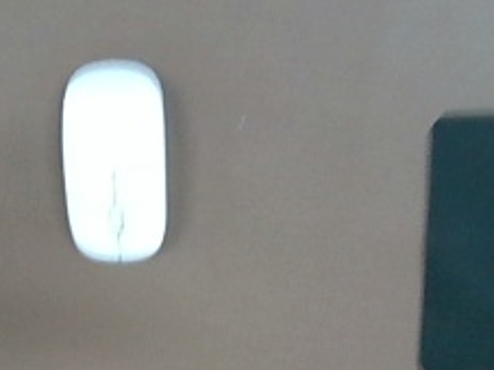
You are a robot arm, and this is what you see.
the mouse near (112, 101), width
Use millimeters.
59 mm
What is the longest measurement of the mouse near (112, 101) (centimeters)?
11.8 cm
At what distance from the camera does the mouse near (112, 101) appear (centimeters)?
47.6 cm
